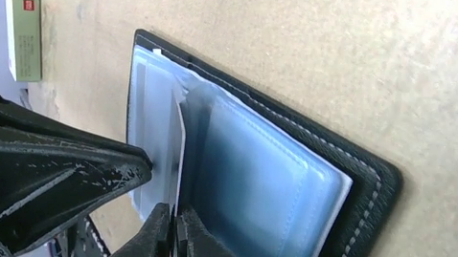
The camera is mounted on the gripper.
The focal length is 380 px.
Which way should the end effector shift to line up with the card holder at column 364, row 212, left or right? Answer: Hmm, right.
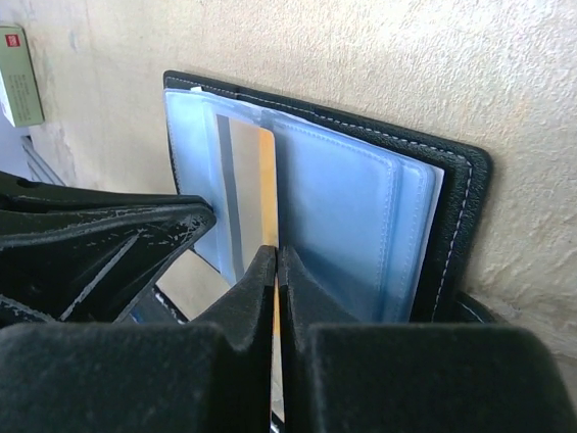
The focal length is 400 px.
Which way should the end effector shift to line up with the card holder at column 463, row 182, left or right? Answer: Hmm, right.
